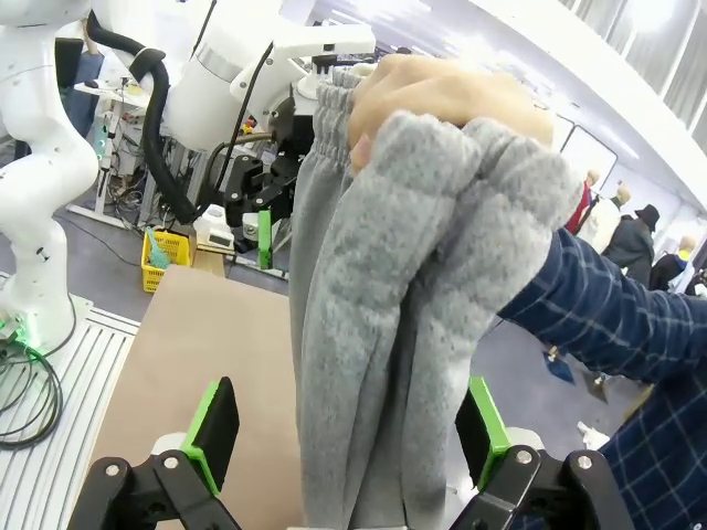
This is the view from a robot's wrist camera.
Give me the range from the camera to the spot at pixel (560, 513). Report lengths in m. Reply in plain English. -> The camera is 0.08 m from the spot at pixel (560, 513).
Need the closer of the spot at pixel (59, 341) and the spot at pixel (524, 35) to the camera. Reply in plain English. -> Looks like the spot at pixel (59, 341).
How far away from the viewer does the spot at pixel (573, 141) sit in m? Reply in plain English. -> Somewhere near 4.40 m.
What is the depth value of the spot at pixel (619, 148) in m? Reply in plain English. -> Roughly 4.77 m.
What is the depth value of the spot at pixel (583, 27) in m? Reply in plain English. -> The spot at pixel (583, 27) sits about 3.15 m away.
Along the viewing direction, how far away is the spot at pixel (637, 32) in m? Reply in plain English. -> Depth: 2.99 m.
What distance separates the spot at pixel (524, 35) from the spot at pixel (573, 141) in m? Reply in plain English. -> ~1.63 m
